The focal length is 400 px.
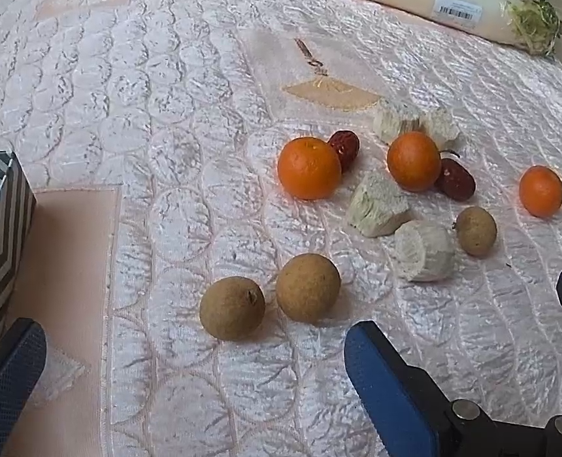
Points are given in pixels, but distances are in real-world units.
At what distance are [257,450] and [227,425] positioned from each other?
1.5 centimetres

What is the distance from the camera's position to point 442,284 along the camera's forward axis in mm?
190

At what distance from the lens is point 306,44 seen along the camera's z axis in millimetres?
318

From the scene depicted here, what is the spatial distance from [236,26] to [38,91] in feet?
0.59

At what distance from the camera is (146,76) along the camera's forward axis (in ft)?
0.83

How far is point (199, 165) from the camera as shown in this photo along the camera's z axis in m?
0.21

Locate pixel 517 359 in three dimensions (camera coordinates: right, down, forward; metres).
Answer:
(0.122, 0.063, 0.170)

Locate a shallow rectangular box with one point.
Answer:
[3,226]

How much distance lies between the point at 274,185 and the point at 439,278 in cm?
9.7

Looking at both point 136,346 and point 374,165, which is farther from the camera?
point 374,165

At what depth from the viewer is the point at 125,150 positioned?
0.21 meters

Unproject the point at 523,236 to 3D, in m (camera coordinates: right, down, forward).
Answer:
(0.156, 0.005, 0.223)

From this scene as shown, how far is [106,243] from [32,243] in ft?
0.12

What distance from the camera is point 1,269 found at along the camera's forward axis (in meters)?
0.13

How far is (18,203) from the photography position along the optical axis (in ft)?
0.50

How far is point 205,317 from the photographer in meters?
0.14

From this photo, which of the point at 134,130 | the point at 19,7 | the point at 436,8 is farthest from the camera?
the point at 436,8

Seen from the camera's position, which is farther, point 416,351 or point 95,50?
point 95,50
